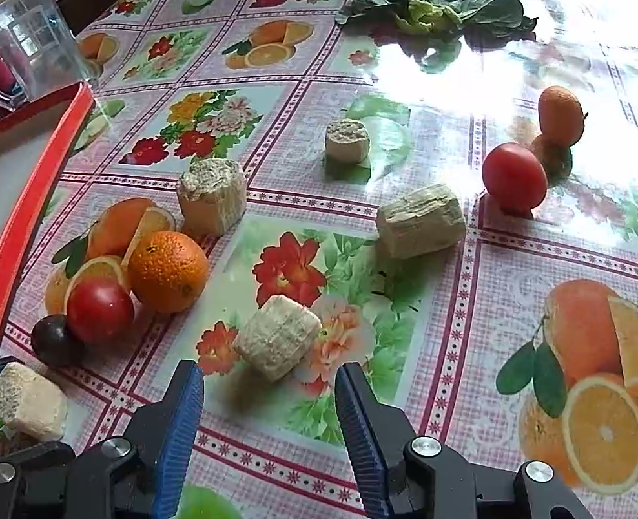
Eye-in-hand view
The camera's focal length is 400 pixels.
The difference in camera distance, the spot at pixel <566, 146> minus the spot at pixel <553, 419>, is 0.073 m.
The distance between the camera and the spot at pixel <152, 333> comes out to 0.166 m.
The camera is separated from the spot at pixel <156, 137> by 0.265 m.
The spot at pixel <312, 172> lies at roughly 0.214 m from the camera.
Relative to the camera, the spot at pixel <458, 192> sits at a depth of 0.191 m.
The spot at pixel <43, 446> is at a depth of 0.105 m.
